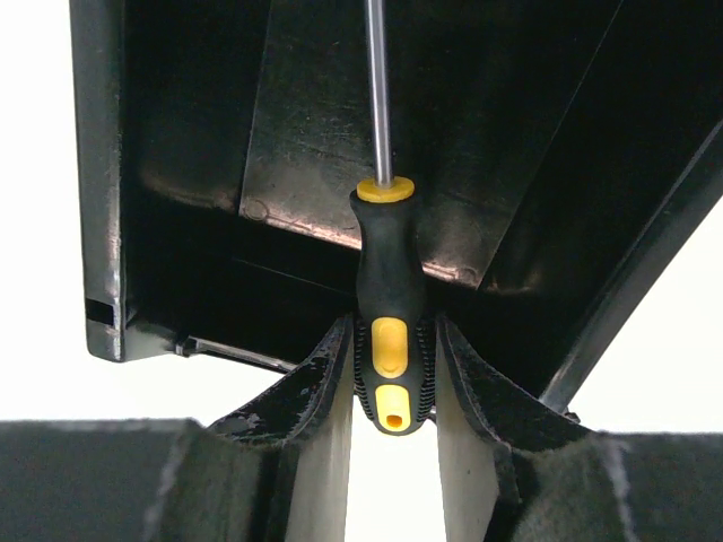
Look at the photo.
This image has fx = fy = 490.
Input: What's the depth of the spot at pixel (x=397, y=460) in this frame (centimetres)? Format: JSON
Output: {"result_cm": 25.9}
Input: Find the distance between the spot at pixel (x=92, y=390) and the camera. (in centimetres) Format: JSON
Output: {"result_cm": 26.4}
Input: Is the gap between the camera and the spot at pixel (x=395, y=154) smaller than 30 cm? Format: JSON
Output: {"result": true}
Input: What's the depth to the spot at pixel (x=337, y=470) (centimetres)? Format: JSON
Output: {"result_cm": 8.5}
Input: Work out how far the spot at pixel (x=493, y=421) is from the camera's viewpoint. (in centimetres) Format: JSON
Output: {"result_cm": 7.3}
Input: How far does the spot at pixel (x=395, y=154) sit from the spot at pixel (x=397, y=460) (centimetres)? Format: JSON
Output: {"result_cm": 16.9}
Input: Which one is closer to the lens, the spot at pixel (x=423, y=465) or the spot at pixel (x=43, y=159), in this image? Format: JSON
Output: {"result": "spot at pixel (x=43, y=159)"}
